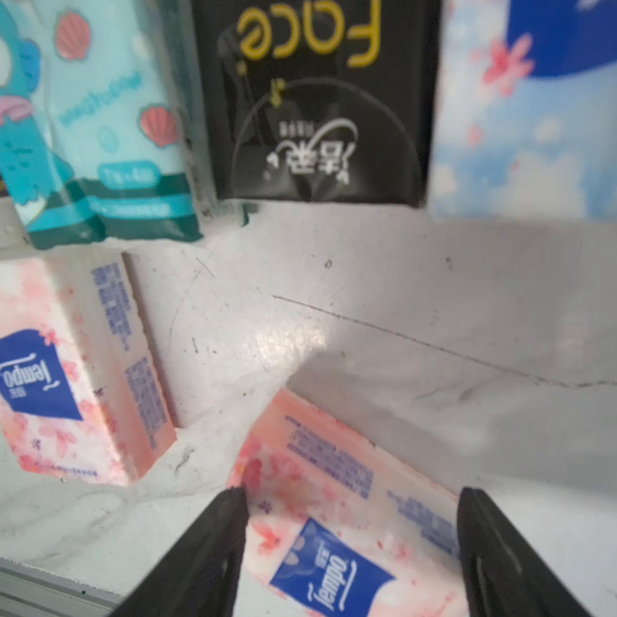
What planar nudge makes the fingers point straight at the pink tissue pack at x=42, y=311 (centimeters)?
8.8 cm to the left, 4.3 cm up
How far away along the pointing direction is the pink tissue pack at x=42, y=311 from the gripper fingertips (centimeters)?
2.5 cm
